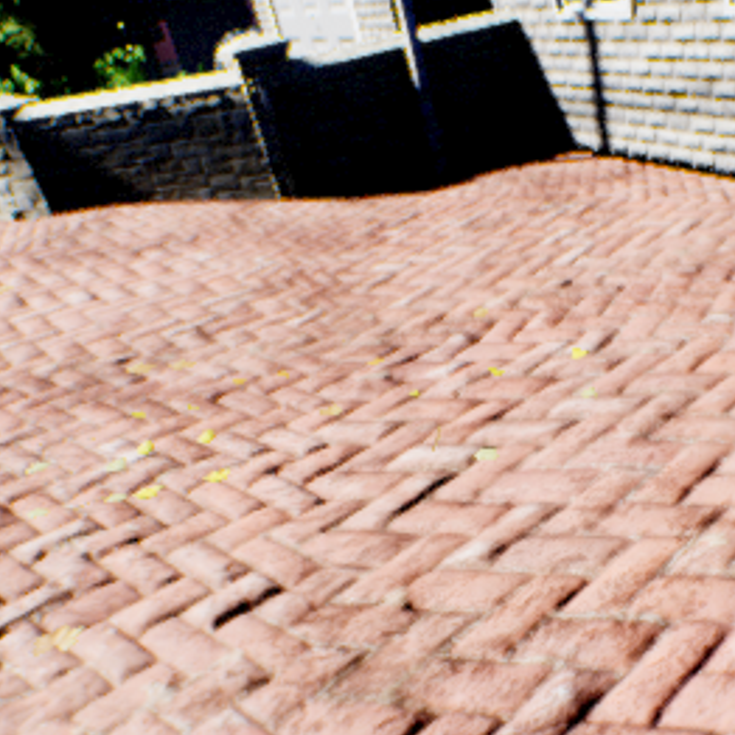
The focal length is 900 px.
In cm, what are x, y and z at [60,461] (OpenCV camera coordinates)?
(-124, 42, 406)

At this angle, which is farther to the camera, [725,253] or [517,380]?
[725,253]

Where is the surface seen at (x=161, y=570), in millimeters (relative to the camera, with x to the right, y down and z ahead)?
(-664, 694, 3128)

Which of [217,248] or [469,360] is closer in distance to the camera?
[469,360]

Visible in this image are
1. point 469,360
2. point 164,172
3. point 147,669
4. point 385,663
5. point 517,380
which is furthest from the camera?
point 164,172

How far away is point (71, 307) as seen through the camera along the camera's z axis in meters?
5.99

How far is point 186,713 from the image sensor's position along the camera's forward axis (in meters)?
2.45

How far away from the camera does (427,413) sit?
3792 millimetres

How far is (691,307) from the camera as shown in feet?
13.8

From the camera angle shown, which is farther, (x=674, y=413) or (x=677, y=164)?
(x=677, y=164)

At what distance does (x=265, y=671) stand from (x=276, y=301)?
125 inches

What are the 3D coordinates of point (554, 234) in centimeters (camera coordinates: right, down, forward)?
(120, -83, 571)

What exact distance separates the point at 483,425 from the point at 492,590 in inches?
42.1

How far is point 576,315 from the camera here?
442cm

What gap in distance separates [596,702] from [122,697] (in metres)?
1.32

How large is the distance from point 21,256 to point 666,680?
20.4ft

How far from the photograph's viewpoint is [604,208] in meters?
6.00

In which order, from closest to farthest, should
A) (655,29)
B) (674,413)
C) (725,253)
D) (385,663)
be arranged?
(385,663)
(674,413)
(725,253)
(655,29)

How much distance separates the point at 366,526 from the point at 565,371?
4.14ft

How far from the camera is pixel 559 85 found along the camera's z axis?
7.72 meters

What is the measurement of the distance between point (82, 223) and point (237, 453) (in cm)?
464

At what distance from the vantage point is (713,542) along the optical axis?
2544 mm

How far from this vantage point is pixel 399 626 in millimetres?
2571
